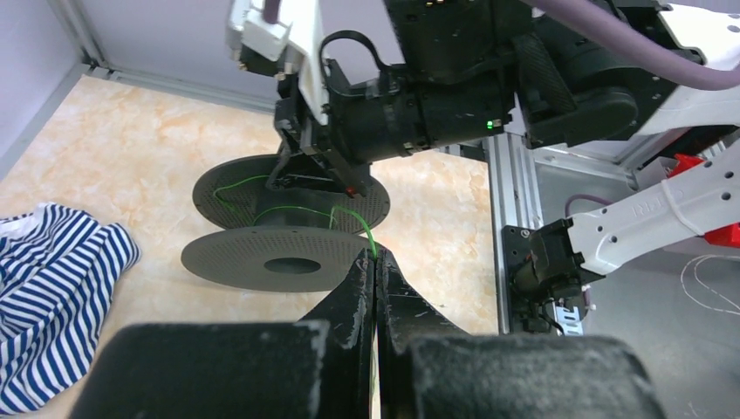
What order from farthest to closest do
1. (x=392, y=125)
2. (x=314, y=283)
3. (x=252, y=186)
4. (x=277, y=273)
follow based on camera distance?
(x=314, y=283) > (x=277, y=273) > (x=252, y=186) > (x=392, y=125)

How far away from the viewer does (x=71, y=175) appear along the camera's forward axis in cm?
52.1

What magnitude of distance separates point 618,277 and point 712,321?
169 millimetres

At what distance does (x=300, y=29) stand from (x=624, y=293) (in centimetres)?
65.1

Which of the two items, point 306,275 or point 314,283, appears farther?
point 314,283

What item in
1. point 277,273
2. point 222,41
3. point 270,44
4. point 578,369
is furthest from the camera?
point 222,41

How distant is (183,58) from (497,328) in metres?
0.693

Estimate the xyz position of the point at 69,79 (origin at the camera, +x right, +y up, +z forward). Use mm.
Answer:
(-504, 213, 612)

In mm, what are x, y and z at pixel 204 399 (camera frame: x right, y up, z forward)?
(-14, -15, 30)

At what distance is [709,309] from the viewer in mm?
628

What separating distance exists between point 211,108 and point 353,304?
0.633 metres

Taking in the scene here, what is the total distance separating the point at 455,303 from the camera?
1.794ft

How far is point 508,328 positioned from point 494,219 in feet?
0.597

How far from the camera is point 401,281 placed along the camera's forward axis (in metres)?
0.108

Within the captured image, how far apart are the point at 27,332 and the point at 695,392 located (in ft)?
2.802

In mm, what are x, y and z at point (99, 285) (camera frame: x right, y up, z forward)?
(-318, -88, 428)

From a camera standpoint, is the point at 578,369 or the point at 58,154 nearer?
the point at 578,369

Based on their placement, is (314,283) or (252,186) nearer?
(252,186)

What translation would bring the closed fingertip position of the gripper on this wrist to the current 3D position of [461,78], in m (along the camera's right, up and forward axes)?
(0.048, 0.093, 0.062)

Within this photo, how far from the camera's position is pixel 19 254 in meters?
0.421

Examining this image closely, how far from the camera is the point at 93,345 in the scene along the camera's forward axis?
0.418m

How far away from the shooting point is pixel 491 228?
62.8cm

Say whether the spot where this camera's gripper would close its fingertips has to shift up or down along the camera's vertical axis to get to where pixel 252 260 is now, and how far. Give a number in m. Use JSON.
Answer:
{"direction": "down", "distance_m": 0.027}

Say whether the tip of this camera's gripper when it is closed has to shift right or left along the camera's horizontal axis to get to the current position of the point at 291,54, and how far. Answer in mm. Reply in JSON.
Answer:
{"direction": "left", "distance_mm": 45}

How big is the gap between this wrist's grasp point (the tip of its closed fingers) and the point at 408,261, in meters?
0.423

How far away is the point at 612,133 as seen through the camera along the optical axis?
216 millimetres

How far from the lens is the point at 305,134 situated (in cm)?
23.4
